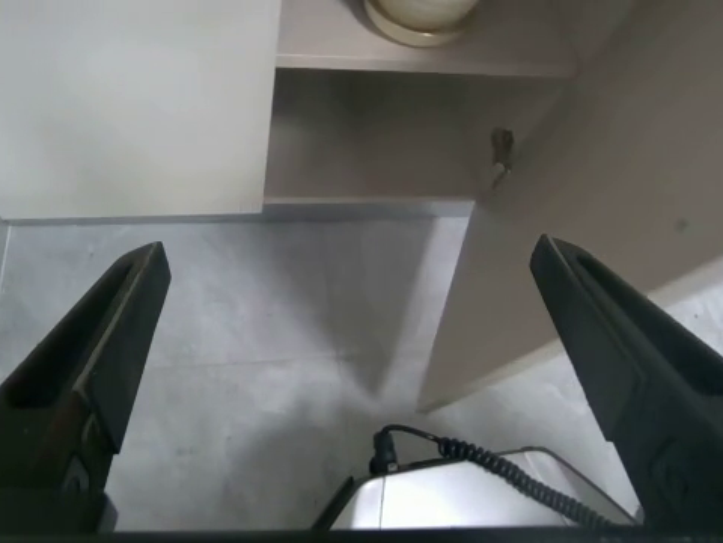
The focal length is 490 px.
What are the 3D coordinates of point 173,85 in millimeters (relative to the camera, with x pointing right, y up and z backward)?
(-197, 196, -502)

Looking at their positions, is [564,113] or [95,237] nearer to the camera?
[564,113]

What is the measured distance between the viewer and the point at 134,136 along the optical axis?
0.56 metres

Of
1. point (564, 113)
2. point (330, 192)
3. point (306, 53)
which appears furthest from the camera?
point (330, 192)

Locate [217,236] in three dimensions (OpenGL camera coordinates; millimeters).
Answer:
(-252, 61, -844)

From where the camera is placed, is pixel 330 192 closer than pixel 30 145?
No

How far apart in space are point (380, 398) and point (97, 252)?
0.53m

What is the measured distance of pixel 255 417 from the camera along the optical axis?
2.463 ft

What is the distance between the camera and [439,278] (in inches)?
36.71

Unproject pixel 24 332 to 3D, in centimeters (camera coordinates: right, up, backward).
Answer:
(-51.4, -9.3, -70.2)

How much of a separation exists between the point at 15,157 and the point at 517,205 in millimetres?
676

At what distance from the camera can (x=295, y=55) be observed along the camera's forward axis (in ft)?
1.72

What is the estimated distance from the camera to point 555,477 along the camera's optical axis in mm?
577

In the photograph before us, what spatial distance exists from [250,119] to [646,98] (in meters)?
0.43

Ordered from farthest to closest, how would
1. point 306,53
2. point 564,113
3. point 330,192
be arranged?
1. point 330,192
2. point 564,113
3. point 306,53

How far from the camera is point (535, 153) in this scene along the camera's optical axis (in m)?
0.73

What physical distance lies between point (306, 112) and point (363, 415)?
517mm

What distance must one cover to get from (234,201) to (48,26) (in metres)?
0.34

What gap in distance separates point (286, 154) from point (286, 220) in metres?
0.14

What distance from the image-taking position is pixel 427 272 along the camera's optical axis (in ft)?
3.05

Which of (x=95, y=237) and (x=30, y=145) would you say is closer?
(x=30, y=145)

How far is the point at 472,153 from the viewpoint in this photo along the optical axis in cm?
88.4

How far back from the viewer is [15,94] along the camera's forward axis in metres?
0.46
